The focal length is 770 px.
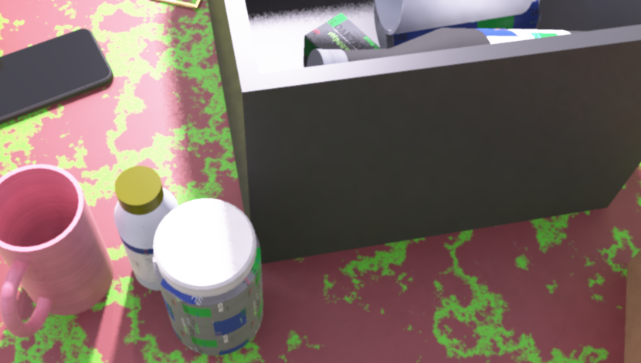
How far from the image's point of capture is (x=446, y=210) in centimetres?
59.3

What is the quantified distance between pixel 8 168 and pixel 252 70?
31.3cm

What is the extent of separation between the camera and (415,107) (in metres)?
0.465

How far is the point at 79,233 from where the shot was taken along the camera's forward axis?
50.8cm

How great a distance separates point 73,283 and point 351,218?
0.666 ft

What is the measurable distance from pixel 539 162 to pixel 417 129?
0.121m

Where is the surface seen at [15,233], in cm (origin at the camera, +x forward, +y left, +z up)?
(55.3, 21.8, -3.7)

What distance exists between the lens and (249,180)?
0.497 metres

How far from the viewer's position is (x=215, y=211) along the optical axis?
1.614ft

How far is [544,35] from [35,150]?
0.420 metres

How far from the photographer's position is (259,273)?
50.7cm

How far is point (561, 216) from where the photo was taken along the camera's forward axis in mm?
643

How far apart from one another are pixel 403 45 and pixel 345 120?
7.8 centimetres

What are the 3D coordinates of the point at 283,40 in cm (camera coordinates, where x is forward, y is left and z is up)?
(72.5, 3.5, 13.2)

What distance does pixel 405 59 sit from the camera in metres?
0.436

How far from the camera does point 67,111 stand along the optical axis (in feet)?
2.214

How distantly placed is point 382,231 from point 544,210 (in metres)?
0.138

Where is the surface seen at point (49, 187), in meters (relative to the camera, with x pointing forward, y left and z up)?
(0.539, 0.190, -0.004)
